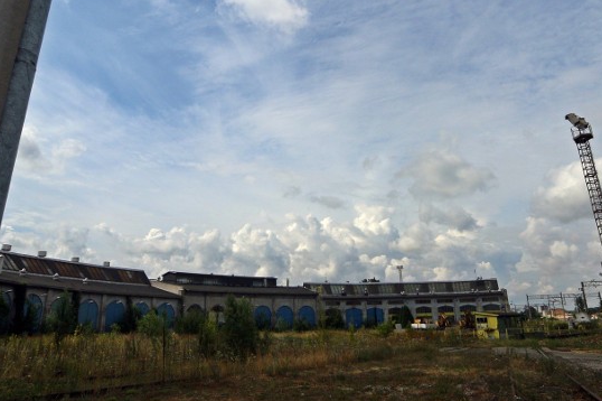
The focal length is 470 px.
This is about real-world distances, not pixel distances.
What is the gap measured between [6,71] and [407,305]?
7173 centimetres

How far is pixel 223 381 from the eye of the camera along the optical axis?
45.1ft

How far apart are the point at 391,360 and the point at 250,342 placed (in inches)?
262

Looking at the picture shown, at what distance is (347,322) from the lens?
6783 cm

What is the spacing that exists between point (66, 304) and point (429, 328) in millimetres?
33266

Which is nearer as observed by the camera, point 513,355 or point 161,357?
point 161,357

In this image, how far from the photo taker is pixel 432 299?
232ft

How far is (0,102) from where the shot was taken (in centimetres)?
230

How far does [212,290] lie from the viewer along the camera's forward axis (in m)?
56.0

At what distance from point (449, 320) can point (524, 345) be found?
27243mm

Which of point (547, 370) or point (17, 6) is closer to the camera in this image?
point (17, 6)

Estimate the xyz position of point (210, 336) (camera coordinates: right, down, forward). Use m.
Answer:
(-3.19, 4.86, 17.27)

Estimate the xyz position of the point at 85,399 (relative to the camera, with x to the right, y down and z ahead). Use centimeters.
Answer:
(-479, 442, 1098)

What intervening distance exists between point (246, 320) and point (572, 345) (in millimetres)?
23703

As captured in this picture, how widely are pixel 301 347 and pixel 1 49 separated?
63.7 ft

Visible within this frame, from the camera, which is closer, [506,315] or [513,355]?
[513,355]

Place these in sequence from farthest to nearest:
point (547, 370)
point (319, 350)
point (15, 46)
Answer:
1. point (319, 350)
2. point (547, 370)
3. point (15, 46)

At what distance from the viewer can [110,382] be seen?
1311 cm

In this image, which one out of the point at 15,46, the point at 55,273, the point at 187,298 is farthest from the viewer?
the point at 187,298

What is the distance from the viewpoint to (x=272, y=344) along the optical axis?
19982 mm

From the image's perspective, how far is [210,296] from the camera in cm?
5524

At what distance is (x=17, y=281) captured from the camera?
33908 mm

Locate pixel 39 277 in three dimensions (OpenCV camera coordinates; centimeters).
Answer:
(-2132, 619, 3976)
